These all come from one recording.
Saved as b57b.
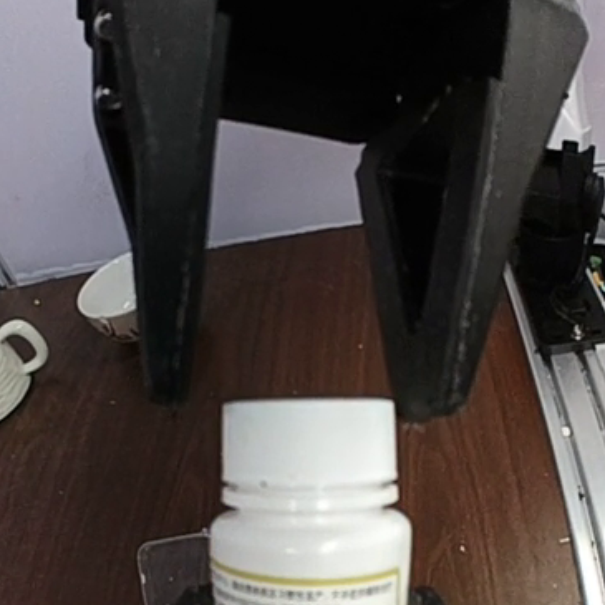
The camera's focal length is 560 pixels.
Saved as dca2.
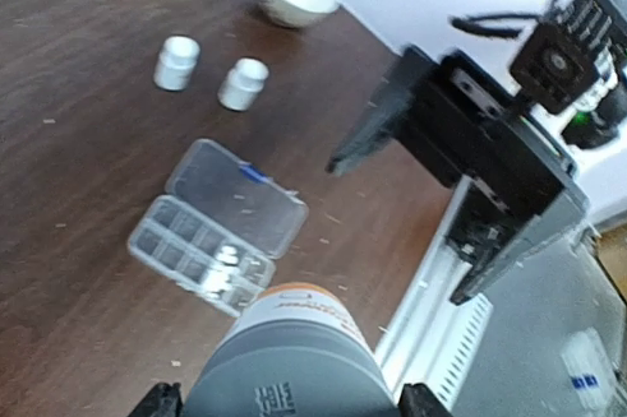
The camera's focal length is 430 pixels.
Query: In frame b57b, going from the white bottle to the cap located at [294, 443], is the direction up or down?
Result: Up
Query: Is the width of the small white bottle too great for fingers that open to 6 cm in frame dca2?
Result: No
